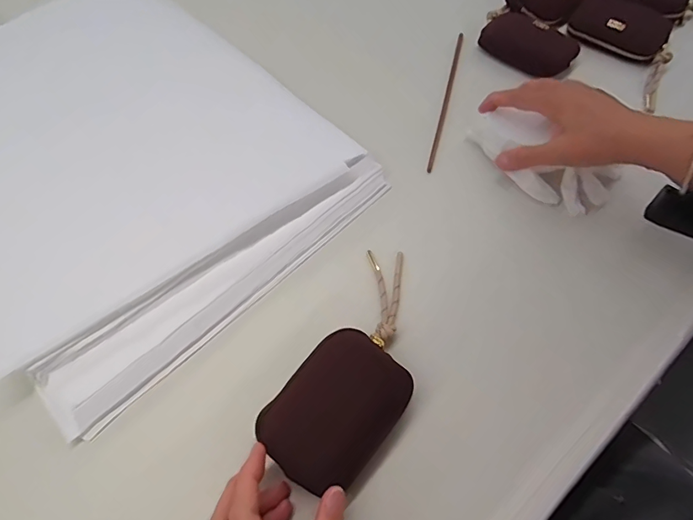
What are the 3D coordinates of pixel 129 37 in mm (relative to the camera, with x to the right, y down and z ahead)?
(-289, -296, 587)

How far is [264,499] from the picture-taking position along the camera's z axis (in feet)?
1.02

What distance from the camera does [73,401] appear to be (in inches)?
13.65

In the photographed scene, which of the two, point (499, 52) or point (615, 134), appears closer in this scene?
point (615, 134)

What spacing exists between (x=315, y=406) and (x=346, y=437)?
0.105ft

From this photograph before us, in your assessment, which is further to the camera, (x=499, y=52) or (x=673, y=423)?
(x=673, y=423)

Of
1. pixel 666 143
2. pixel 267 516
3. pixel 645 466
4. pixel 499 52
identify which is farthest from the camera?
pixel 499 52

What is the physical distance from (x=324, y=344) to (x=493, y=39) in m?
0.47

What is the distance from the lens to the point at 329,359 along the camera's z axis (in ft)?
1.14

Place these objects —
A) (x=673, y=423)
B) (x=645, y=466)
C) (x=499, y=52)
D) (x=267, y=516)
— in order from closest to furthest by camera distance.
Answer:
1. (x=267, y=516)
2. (x=645, y=466)
3. (x=499, y=52)
4. (x=673, y=423)

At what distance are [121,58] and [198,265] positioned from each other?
0.36 meters

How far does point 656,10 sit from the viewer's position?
0.60 meters

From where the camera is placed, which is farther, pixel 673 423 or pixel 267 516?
pixel 673 423

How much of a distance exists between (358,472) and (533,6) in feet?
2.13

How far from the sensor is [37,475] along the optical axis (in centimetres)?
34.2

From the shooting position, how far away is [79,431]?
0.34m

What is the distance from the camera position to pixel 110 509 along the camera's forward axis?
351 mm

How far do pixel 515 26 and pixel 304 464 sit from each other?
22.72 inches

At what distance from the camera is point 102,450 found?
14.85 inches

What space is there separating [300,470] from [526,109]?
1.282ft

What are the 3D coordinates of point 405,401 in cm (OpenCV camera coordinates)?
(4.6, 10.9, 33.8)

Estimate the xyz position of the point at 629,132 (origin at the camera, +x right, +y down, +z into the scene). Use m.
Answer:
(0.235, -0.105, 0.364)

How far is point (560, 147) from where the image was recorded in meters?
0.40
